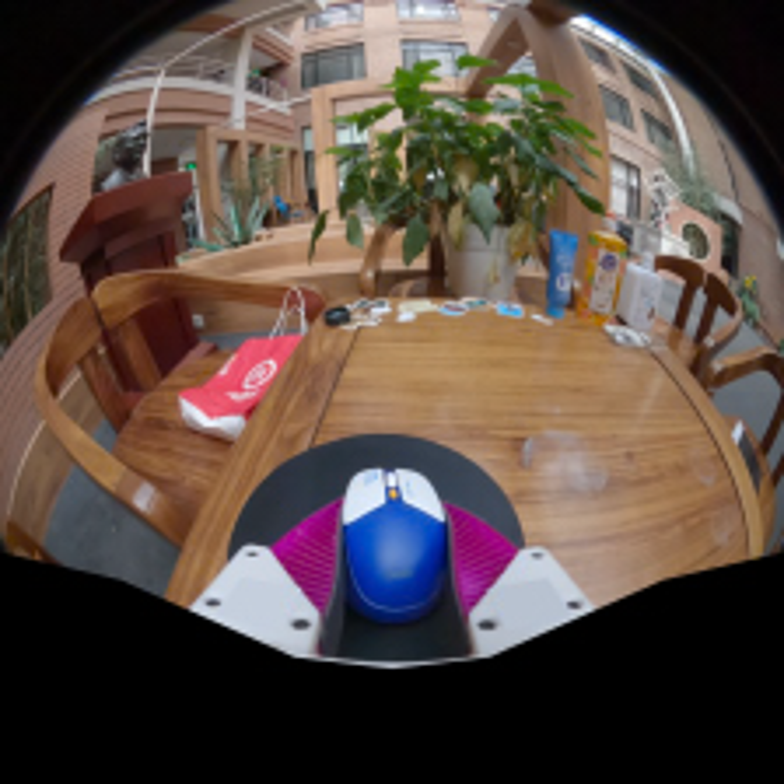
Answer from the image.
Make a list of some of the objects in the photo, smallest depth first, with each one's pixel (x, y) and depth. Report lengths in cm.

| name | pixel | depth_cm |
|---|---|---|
| blue and white computer mouse | [393, 523] | 11.7 |
| black round mouse pad | [313, 481] | 23.9 |
| orange and yellow bottle | [607, 253] | 38.8 |
| white box | [642, 288] | 40.7 |
| blue tube | [561, 246] | 41.5 |
| small black object | [337, 316] | 46.5 |
| red and white bag | [218, 407] | 49.3 |
| small sticker | [509, 309] | 51.0 |
| green potted plant | [246, 201] | 448.9 |

